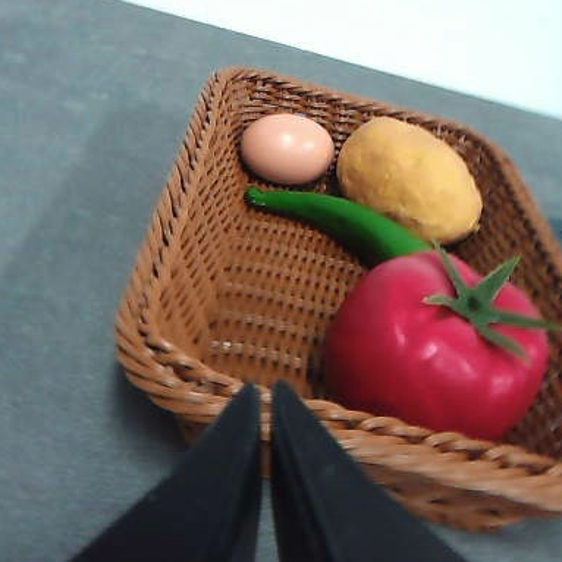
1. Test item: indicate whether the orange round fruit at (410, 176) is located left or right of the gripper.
Right
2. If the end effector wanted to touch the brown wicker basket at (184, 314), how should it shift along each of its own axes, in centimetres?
Left: 3.3 centimetres, down: 4.8 centimetres, forward: 13.0 centimetres
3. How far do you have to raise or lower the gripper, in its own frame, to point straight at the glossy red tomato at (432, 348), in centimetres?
Down: 4.1 centimetres
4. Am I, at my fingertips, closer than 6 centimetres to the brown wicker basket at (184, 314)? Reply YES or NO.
NO
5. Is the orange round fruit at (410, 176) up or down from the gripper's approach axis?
Down
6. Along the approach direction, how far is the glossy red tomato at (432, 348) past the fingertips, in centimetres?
9.3 centimetres
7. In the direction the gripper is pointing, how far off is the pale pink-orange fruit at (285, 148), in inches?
11.3 inches
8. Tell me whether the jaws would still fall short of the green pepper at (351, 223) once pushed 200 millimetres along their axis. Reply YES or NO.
YES
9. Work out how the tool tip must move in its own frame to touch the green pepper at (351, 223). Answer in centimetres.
Right: 4.5 centimetres, down: 4.8 centimetres, forward: 24.0 centimetres
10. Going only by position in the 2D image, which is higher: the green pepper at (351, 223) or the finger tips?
The green pepper at (351, 223)
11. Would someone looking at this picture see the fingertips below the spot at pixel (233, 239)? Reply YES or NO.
YES
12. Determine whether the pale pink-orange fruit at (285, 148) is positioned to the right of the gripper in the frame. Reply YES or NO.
YES
